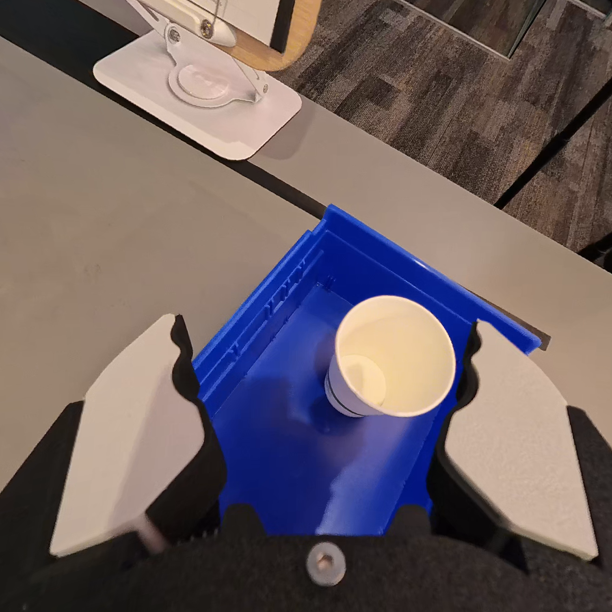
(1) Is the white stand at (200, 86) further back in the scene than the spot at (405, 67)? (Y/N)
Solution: N
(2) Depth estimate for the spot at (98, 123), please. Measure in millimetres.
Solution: 425 mm
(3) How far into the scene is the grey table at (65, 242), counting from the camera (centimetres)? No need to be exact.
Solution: 35 cm
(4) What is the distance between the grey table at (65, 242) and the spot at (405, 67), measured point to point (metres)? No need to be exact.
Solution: 2.13 m
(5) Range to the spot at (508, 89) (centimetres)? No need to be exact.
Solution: 197 cm
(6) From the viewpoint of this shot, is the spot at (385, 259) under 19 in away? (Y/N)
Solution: Y
